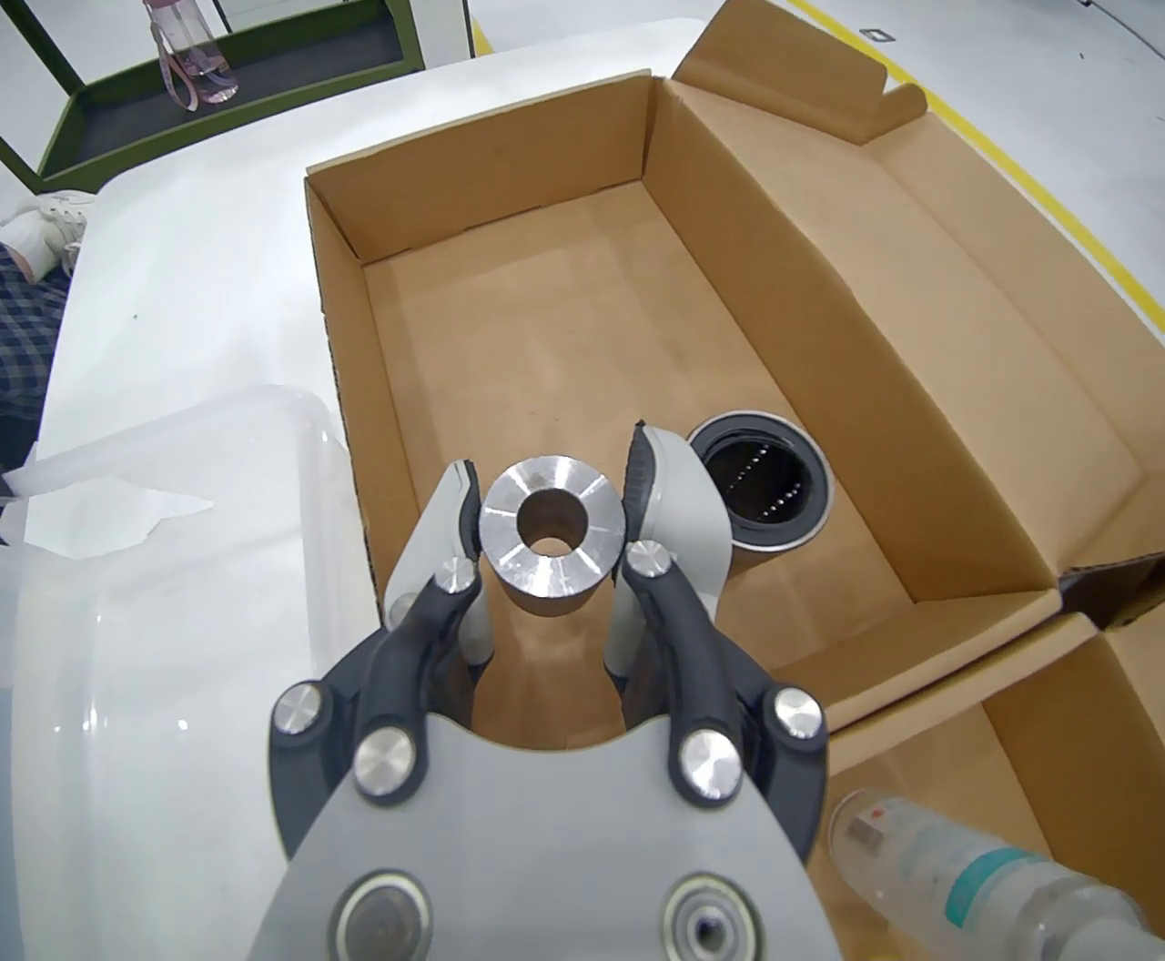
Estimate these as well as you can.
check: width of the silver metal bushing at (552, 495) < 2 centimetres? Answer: no
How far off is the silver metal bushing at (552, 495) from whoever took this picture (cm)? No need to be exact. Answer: 12 centimetres
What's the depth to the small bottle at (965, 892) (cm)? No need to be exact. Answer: 10 centimetres
